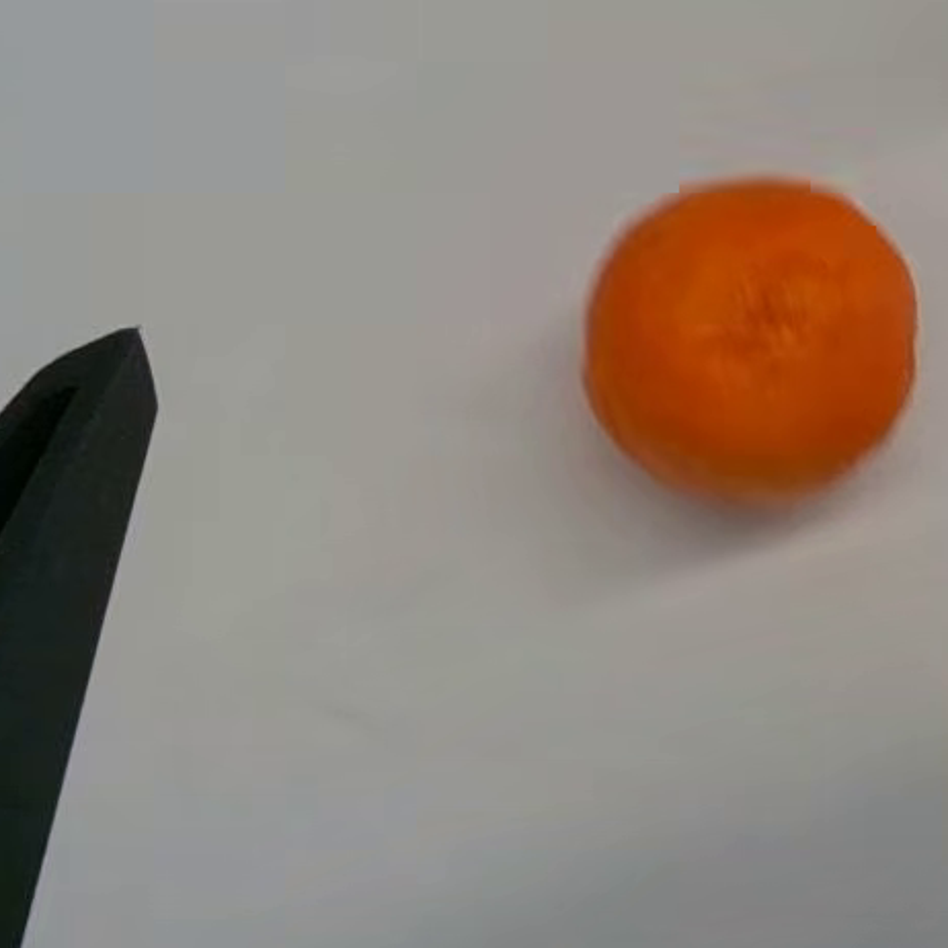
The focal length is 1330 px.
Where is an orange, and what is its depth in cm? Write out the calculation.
Pixel: (754, 337)
Endpoints: (583, 341), (916, 341)
Span in pixels = 916 - 583 = 333 px
Real span ≈ 6.8 cm
Distance from the camera = focal length * real span / span in pixels = 1330 * 6.8 / 333 = 27.2 cm
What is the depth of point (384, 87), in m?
0.35
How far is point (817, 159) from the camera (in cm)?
34.1
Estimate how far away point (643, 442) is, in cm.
27.6
